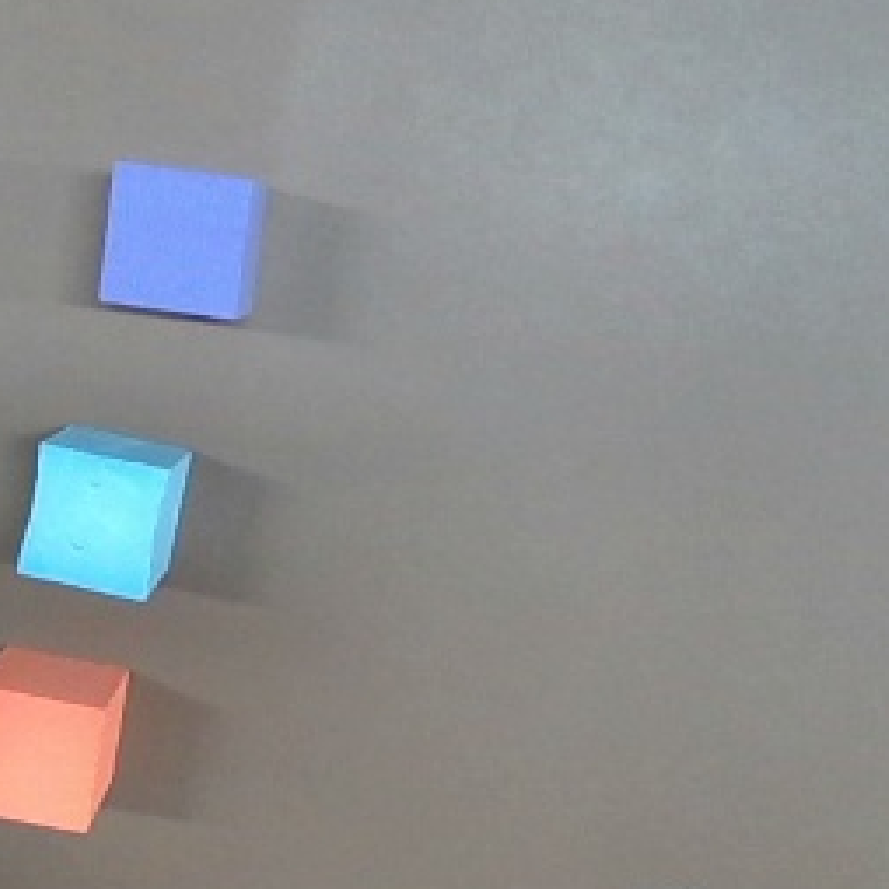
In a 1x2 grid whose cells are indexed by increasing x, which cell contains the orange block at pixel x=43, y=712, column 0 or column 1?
Column 0.

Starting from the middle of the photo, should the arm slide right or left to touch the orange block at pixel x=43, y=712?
Left.

